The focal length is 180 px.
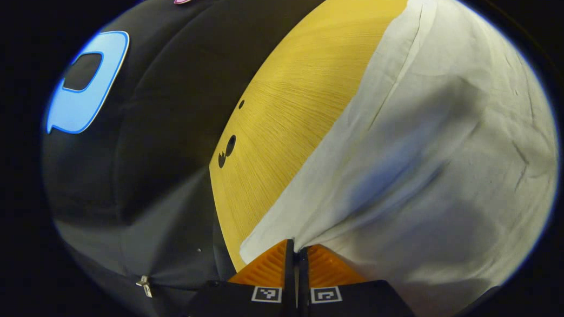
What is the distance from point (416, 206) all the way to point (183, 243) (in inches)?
22.50

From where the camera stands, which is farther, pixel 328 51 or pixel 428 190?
pixel 328 51

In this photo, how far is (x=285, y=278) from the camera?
0.255 ft

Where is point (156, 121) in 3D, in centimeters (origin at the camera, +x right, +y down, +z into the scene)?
(-30.3, -10.0, 32.4)

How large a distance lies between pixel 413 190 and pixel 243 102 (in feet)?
1.349

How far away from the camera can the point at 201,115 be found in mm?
399

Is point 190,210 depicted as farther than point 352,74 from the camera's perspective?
Yes

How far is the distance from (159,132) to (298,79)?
1.139 feet

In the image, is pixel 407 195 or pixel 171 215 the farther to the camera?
pixel 171 215

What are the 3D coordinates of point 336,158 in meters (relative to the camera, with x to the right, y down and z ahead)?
(0.045, 0.000, 0.139)

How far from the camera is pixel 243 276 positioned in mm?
78

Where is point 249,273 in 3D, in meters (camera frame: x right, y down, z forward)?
(-0.022, 0.078, 0.082)

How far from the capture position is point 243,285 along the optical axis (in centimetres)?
6.4

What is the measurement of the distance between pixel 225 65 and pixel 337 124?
1.181 ft

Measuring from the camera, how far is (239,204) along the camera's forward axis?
261mm

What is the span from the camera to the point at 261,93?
1.049 ft

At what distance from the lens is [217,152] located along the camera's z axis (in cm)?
46.1

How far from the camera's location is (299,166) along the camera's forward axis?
6.85 inches

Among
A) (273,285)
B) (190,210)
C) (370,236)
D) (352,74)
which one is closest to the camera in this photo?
(273,285)

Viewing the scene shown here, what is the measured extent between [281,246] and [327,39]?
31.2 centimetres

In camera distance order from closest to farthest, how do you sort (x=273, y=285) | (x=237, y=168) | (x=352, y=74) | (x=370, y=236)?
(x=273, y=285) < (x=370, y=236) < (x=352, y=74) < (x=237, y=168)

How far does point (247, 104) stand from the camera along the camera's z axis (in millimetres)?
366

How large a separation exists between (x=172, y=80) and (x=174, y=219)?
42.6cm
